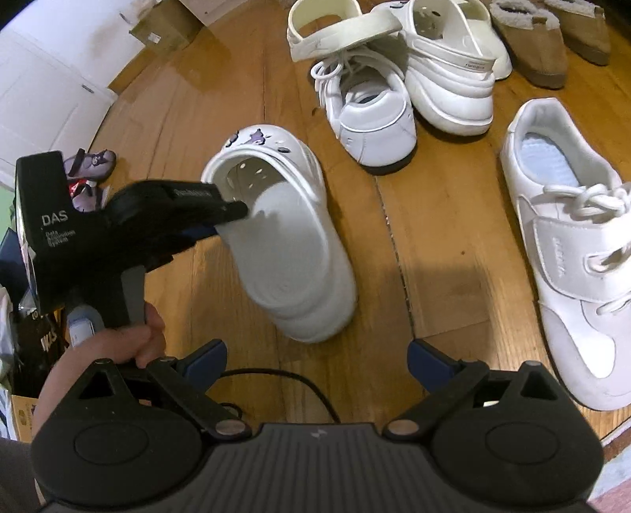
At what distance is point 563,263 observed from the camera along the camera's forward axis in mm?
142

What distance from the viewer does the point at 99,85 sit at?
1.158 meters

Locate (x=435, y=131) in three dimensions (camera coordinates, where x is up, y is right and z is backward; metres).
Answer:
(0.158, 0.128, -0.279)

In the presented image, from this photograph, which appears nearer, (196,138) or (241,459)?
(241,459)

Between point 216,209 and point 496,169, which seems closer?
point 216,209

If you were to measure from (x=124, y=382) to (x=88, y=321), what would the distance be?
0.334 ft

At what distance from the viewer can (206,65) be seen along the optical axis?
2.171 ft

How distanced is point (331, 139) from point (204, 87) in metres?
0.508

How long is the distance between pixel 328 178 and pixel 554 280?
0.832 feet

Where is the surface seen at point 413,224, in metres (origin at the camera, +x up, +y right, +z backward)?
(0.047, 0.088, -0.264)

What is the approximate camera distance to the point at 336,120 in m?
0.258

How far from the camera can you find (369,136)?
0.803ft

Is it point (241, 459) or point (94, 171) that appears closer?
point (241, 459)

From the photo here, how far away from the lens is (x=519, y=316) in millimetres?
198

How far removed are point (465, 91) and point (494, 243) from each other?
142mm

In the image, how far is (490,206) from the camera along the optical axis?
0.764 ft

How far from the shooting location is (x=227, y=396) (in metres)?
0.299
